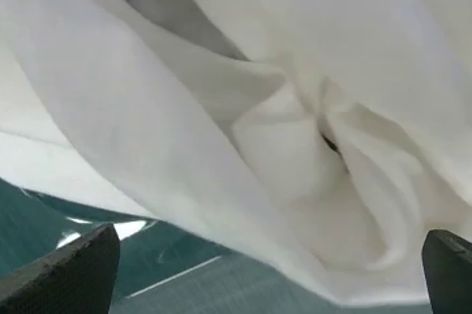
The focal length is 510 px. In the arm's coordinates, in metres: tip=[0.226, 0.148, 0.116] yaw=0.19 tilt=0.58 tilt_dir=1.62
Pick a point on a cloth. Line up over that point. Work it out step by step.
Cloth: pixel (406, 77)
Spot straight below the gripper: (272, 225)
Offset right in the picture ≈ 0.044 m
Offset up in the picture ≈ 0.043 m
Picture right, in the arm's axes = (cos(yaw), sin(yaw)) = (cos(0.19), sin(0.19)) = (0.982, 0.189)
Picture up, in the arm's axes = (-sin(yaw), cos(yaw)) = (-0.189, 0.982)
Move = offset right · picture right + offset up · picture up = 0.044 · (0.982, 0.189) + 0.043 · (-0.189, 0.982) = (0.035, 0.051) m
Target = tip + move = (0.226, 0.148) + (0.035, 0.051) = (0.261, 0.199) m
Distance to move = √(0.035² + 0.051²) = 0.062 m
Lined up to begin with (within 0.02 m)? 0.062 ≥ 0.02, so no
